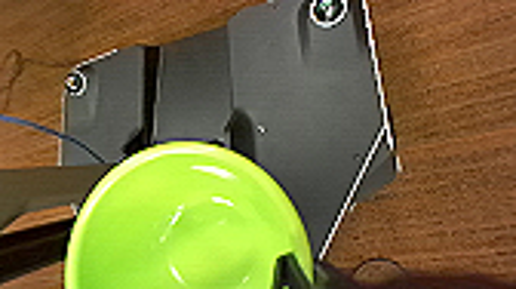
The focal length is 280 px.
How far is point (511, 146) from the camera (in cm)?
46.6
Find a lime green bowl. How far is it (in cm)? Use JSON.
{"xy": [185, 222], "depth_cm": 16.9}
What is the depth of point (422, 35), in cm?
44.9
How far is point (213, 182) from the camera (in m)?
0.17
